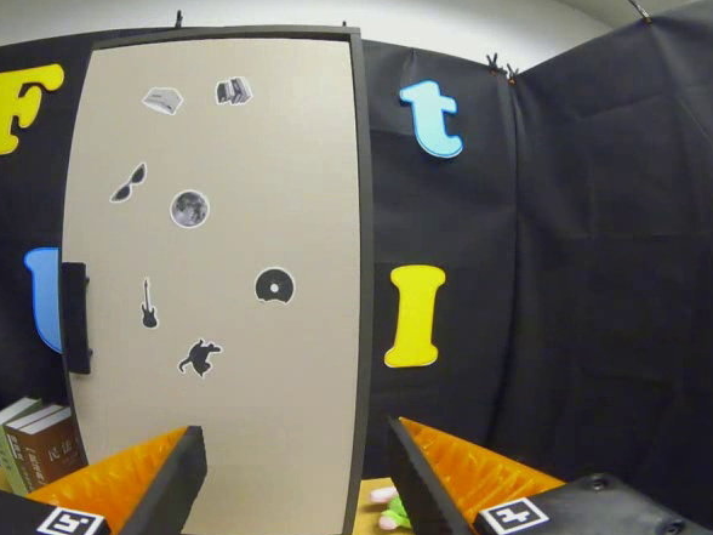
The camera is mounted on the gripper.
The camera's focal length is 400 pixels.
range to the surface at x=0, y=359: 61.7 cm.
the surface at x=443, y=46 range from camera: 119.9 cm.
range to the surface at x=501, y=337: 102.0 cm.
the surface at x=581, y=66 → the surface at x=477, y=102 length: 36.2 cm.
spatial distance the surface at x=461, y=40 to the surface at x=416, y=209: 87.7 cm.
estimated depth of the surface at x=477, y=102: 100.5 cm.
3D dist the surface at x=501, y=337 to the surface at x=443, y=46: 114.1 cm.
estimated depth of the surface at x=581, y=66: 70.3 cm.
